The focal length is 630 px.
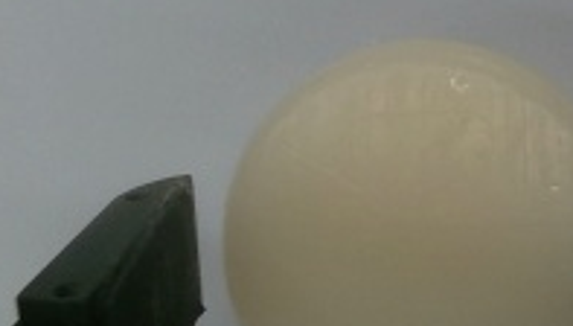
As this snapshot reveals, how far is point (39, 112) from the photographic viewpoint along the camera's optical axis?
0.493 ft

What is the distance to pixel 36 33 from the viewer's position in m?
0.152

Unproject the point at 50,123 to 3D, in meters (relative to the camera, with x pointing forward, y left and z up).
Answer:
(0.149, 0.052, 0.009)

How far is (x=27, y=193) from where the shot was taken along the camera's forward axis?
14.9 cm

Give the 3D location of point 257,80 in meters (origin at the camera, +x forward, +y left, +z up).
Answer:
(0.137, 0.006, 0.018)

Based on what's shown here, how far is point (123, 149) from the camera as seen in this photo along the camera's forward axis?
14.4cm

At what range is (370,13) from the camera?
132 mm

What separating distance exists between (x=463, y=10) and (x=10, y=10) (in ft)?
0.336

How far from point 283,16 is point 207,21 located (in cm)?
1.7

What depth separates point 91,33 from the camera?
0.148 meters

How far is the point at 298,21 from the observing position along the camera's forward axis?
136 millimetres

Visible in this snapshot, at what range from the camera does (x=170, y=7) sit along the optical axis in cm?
14.4

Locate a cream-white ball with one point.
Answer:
(423,243)
